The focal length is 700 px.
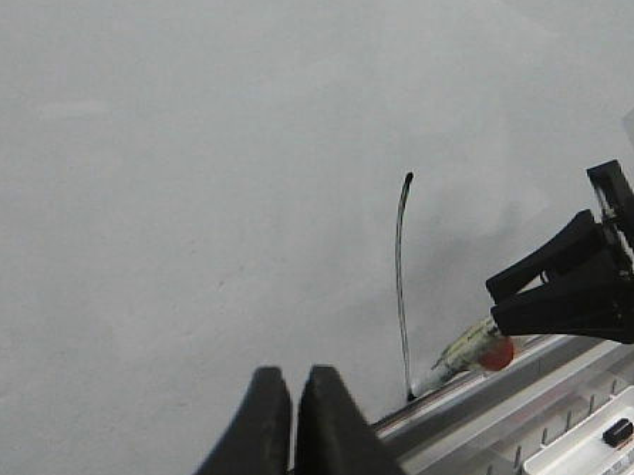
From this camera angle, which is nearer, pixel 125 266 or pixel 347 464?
pixel 347 464

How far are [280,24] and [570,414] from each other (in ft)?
1.62

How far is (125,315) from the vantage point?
0.992ft

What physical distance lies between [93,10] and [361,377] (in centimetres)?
26.4

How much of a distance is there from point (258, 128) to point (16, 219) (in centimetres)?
11.4

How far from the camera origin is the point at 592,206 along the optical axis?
1.840 feet

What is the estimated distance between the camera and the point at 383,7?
0.35 m

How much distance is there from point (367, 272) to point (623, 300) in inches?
5.24

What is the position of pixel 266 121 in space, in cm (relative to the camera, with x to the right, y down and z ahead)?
(-2.4, -5.4, 32.5)

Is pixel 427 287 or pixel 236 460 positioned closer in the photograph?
pixel 236 460

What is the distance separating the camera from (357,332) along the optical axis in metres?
0.41

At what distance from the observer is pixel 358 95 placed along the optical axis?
14.16 inches

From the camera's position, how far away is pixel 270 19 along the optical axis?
31.0 cm

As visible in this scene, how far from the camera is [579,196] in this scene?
544mm

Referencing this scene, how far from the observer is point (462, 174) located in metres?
0.44

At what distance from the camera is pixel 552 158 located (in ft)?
1.65

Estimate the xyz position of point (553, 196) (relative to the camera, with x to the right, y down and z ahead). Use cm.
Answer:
(17.3, -3.0, 52.0)

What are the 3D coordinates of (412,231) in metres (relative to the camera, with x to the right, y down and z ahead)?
(0.057, -0.004, 0.421)

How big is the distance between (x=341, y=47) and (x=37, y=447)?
22.7cm

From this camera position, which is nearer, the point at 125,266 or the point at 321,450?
the point at 321,450

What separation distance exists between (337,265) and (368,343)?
0.210 feet

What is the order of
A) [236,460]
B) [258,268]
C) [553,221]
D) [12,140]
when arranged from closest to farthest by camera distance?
[236,460] → [12,140] → [258,268] → [553,221]

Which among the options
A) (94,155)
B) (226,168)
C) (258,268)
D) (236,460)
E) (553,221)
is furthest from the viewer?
(553,221)
